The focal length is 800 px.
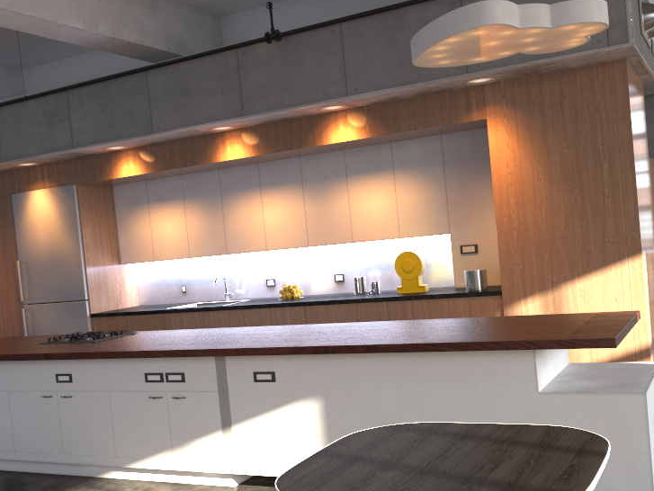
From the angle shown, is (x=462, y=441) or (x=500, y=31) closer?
(x=462, y=441)

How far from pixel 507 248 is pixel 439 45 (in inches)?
88.4

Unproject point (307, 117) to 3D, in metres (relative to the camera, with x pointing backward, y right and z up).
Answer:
(-7.21, -0.18, 1.15)

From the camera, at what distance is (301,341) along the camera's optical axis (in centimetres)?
504

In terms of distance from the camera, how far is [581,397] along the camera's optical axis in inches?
164

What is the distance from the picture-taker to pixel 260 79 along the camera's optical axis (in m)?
6.84

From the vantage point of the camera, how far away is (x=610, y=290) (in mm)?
6093

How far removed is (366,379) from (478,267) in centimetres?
270

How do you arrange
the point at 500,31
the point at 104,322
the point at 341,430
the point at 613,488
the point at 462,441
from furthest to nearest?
the point at 104,322 → the point at 341,430 → the point at 500,31 → the point at 613,488 → the point at 462,441

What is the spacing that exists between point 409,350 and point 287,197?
376cm

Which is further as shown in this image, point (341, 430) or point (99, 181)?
point (99, 181)

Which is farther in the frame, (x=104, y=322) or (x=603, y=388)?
(x=104, y=322)

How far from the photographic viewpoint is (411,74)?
6225mm

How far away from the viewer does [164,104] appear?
731 cm

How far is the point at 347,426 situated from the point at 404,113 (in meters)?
3.02

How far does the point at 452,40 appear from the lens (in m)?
4.60

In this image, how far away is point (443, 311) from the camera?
6.71m

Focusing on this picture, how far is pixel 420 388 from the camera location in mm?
4579

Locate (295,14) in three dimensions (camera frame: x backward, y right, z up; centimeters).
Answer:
(-783, -31, 225)

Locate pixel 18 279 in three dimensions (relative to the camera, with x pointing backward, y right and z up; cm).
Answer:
(-884, -345, -38)

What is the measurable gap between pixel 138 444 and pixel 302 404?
4.55 feet

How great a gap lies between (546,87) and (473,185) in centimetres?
118

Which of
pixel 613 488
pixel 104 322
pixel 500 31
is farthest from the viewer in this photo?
pixel 104 322
